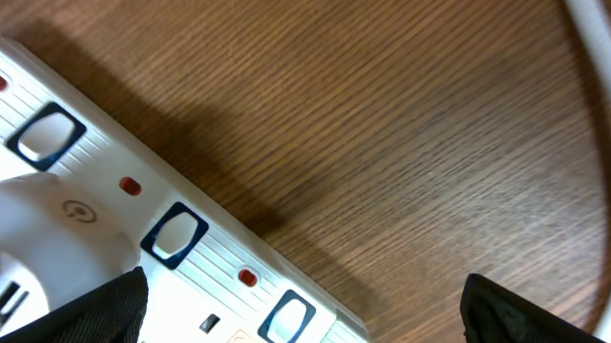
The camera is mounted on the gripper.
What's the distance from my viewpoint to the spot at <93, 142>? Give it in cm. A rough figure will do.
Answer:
11
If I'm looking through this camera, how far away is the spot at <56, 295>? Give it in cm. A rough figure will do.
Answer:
8
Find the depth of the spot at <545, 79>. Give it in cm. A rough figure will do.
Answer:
14
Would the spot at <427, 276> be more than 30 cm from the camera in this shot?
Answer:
No
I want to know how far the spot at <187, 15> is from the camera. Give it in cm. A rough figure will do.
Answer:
12
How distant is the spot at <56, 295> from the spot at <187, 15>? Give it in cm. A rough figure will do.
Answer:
10
